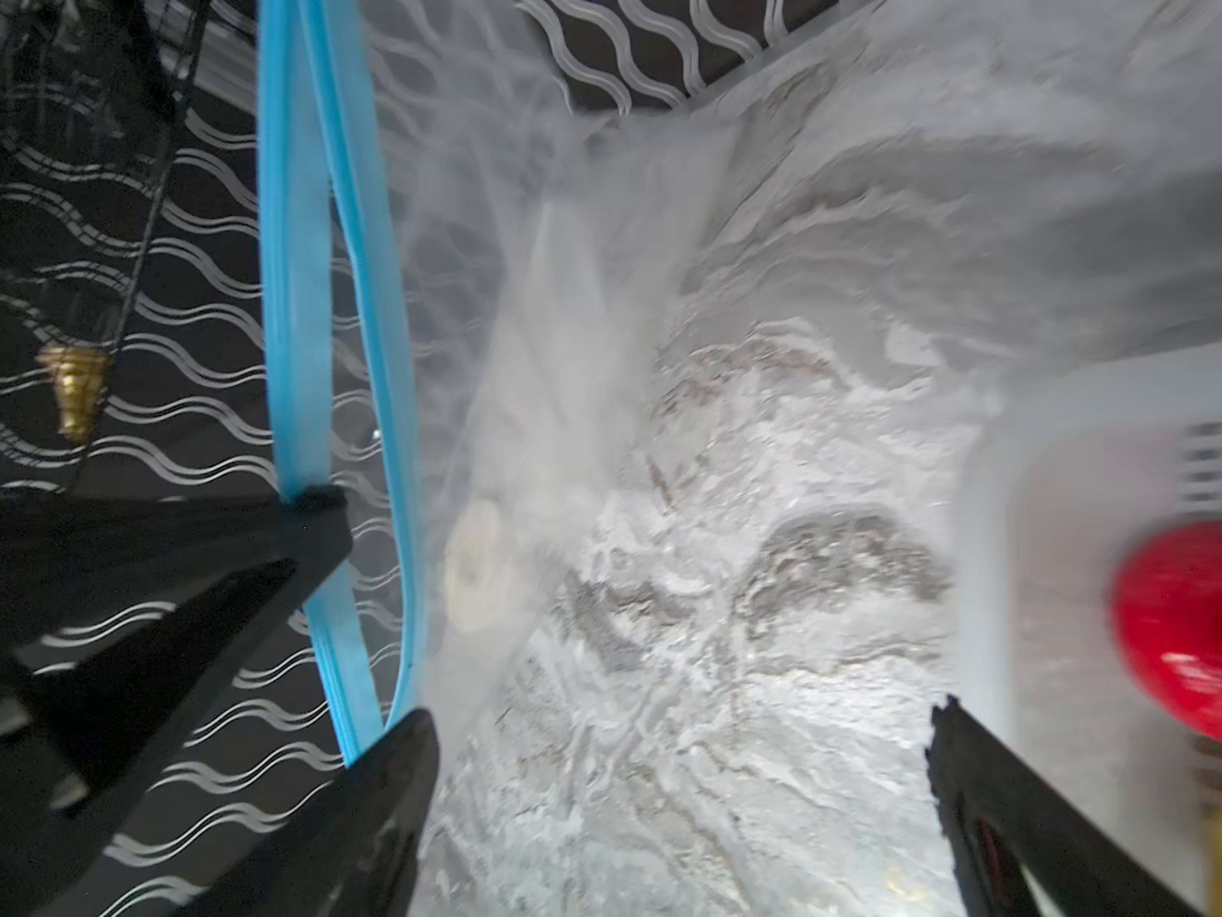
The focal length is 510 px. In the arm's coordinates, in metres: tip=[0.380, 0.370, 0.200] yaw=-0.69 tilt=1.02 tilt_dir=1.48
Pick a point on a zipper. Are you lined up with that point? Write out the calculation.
Zipper: at (296, 318)
Spot straight below the gripper: (961, 668)
Gap right in the picture ≈ -0.071 m
Gap up in the picture ≈ 0.085 m
Picture right, in the arm's axes = (cos(yaw), sin(yaw)) = (cos(-0.69), sin(-0.69)) = (0.771, -0.637)
Picture up, in the arm's axes = (-sin(yaw), cos(yaw)) = (0.637, 0.771)
Move = gap right * picture right + gap up * picture up = -0.071 * (0.771, -0.637) + 0.085 * (0.637, 0.771) = (-0.001, 0.111) m
Target = tip + move = (0.380, 0.370) + (-0.001, 0.111) = (0.379, 0.481) m
Length of the move = sqrt((-0.001)^2 + 0.111^2) = 0.111 m
Lined up (within 0.02 m)? 0.111 >= 0.02, so no
